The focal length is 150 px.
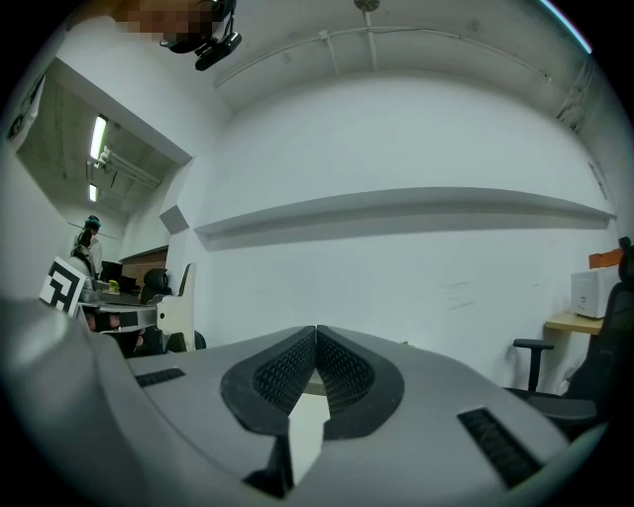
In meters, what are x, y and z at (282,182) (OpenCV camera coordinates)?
(-0.181, -0.378, 0.750)

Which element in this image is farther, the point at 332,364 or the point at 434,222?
the point at 434,222

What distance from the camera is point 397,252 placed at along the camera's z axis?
65.5cm

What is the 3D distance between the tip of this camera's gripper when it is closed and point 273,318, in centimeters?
77.3

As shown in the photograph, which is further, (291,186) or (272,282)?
(272,282)

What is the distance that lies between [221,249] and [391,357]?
3.986 feet

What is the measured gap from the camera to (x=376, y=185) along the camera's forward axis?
0.585 metres

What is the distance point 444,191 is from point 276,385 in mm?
828

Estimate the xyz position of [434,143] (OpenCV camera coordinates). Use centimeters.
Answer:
(60.2, -56.2, 53.9)

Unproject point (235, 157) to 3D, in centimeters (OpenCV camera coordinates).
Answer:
(-65.4, -76.6, 99.7)

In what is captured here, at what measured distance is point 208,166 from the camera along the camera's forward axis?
1067mm

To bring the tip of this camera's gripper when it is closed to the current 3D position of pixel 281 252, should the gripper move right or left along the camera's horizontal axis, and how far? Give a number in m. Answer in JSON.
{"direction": "left", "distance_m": 0.192}

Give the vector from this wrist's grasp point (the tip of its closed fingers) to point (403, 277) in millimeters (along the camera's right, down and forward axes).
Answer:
(407, 62, 518)

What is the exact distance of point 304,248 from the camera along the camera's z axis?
2.633ft

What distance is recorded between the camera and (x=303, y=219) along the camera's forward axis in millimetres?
840

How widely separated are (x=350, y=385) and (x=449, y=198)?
0.876 m

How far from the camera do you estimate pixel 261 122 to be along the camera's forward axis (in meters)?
1.046

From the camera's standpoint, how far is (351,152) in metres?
0.666

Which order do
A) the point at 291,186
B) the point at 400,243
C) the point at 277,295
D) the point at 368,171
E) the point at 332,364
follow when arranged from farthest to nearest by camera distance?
1. the point at 277,295
2. the point at 291,186
3. the point at 400,243
4. the point at 368,171
5. the point at 332,364

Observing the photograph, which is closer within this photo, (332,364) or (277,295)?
(332,364)

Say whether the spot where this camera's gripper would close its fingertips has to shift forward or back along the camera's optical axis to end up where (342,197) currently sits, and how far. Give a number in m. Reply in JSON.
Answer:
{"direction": "forward", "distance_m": 0.539}

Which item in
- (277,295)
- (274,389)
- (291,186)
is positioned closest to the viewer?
(274,389)

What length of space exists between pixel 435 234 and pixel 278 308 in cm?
89.4

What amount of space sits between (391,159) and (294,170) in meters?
0.496

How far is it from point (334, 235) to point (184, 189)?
1186mm

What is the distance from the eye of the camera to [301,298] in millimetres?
751

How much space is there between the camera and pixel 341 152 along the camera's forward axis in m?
0.682
